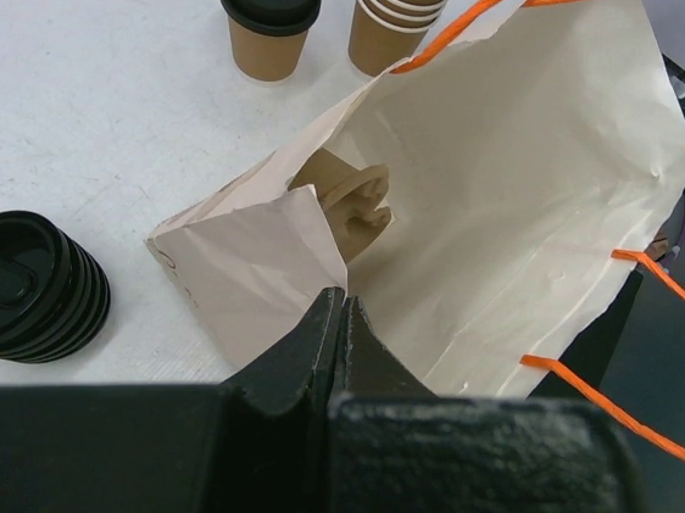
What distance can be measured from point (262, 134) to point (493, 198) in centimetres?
25.0

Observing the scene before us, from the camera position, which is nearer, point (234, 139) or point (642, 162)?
point (642, 162)

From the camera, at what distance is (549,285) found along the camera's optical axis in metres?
0.240

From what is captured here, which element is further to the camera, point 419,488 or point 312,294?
point 312,294

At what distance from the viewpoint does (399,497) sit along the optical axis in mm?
29

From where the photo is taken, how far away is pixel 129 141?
0.438m

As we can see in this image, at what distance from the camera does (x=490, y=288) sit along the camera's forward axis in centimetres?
26.4

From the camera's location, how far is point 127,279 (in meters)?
0.395

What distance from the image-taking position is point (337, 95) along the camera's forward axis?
50.8 centimetres

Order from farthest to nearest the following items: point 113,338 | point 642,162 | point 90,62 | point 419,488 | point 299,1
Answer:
point 90,62, point 299,1, point 113,338, point 642,162, point 419,488

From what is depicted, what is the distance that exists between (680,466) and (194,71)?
61.4 centimetres

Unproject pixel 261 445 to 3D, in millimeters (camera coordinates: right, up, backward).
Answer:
(-8, -18, -46)

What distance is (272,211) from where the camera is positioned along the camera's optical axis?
0.151m

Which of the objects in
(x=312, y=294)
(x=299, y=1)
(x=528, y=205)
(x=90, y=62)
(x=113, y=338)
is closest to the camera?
(x=312, y=294)

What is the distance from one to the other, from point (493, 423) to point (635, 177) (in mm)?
271

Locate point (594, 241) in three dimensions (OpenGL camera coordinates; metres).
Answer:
(0.131, 0.008, -0.243)

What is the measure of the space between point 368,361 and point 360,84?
1.565 feet

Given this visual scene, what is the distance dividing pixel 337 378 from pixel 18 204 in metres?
0.415

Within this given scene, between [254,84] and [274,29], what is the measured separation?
9.1 centimetres

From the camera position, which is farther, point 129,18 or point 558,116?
point 129,18

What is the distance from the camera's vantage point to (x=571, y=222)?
0.875 ft

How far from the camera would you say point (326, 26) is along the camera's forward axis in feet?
1.773

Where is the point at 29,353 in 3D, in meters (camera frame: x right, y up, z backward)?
(-0.203, -0.063, -0.316)
